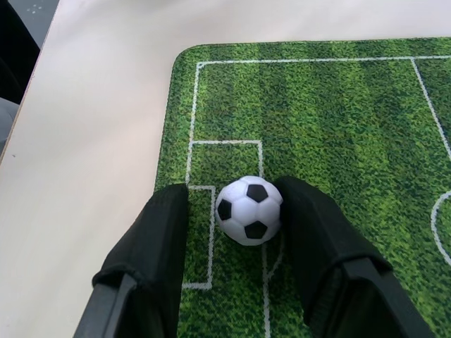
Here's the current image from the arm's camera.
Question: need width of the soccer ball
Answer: 20mm

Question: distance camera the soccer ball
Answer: 82mm

